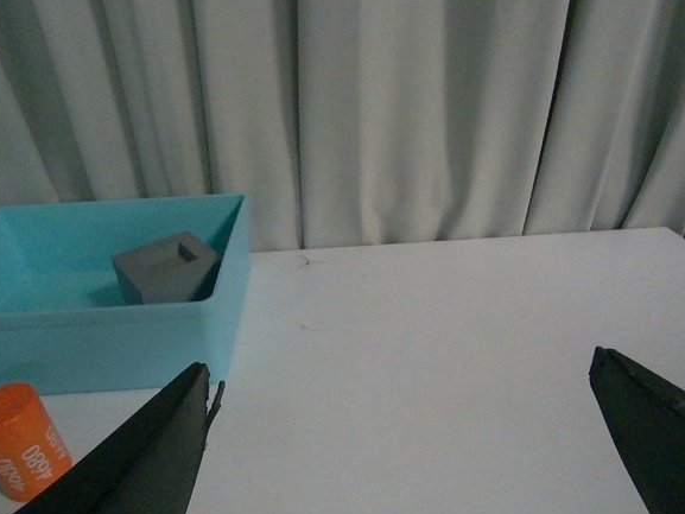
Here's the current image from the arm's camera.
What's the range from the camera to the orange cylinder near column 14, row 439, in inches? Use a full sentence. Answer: In camera coordinates, the orange cylinder near column 14, row 439 has a depth of 12.6 in.
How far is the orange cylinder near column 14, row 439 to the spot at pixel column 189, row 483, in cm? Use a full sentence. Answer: The distance of the orange cylinder near column 14, row 439 from the spot at pixel column 189, row 483 is about 31.4 cm.
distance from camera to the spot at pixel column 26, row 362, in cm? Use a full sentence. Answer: From where the picture was taken, the spot at pixel column 26, row 362 is about 41.9 cm away.
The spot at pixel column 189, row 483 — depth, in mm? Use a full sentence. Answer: The range from the camera to the spot at pixel column 189, row 483 is 89 mm.
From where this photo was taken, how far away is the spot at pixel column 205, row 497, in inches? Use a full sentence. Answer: The spot at pixel column 205, row 497 lies at roughly 13.9 in from the camera.
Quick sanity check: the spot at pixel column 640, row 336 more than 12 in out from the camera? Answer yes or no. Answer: Yes
